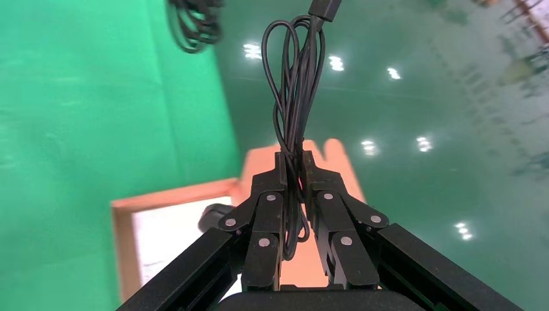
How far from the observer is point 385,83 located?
75.0 cm

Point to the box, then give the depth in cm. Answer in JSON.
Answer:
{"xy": [169, 195], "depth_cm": 40.6}

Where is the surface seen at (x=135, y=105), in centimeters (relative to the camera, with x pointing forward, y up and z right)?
(47.6, 8.9, -23.8)

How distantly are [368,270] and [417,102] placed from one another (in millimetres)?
792

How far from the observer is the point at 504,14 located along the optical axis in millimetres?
1268

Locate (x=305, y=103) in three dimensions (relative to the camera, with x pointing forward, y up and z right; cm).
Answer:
(14.1, 2.7, 1.4)

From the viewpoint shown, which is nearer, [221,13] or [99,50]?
[99,50]

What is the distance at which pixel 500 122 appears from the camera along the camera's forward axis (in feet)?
2.932

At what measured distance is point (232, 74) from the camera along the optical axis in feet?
2.009

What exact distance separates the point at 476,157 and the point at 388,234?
0.832 meters

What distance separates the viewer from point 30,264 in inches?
13.05

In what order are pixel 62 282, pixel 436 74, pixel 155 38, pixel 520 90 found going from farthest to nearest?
pixel 520 90
pixel 436 74
pixel 155 38
pixel 62 282

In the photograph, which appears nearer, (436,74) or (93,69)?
(93,69)

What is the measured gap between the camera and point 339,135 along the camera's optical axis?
0.623m

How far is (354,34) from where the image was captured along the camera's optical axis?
81.6 centimetres

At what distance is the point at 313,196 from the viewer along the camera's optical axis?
119 millimetres

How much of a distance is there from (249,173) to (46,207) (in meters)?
0.273

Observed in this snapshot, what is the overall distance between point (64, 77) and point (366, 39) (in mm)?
742
